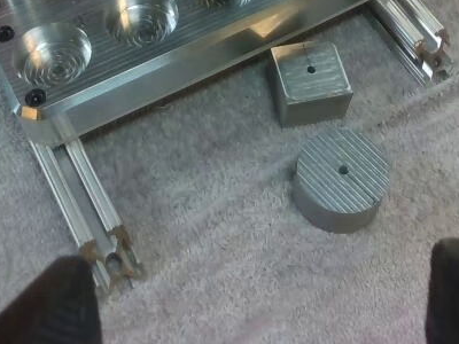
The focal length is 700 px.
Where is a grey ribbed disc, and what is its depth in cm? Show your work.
Pixel: (341, 180)
Endpoints: (319, 226), (360, 134)
Span in the image = sqrt((360 - 319)**2 + (226 - 134)**2) = 101 px
Physical span ~ 5.4 cm
Distance from the camera = focal length * physical span / span in the image = 700 * 5.4 / 101 = 37.4 cm
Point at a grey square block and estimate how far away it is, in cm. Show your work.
Pixel: (310, 85)
Endpoints: (302, 43), (316, 122)
Span in the image = sqrt((316 - 302)**2 + (122 - 43)**2) = 80 px
Physical span ~ 4.7 cm
Distance from the camera = focal length * physical span / span in the image = 700 * 4.7 / 80 = 41.1 cm
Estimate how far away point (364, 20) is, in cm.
45.3
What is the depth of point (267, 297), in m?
0.359
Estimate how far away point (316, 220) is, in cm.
37.4
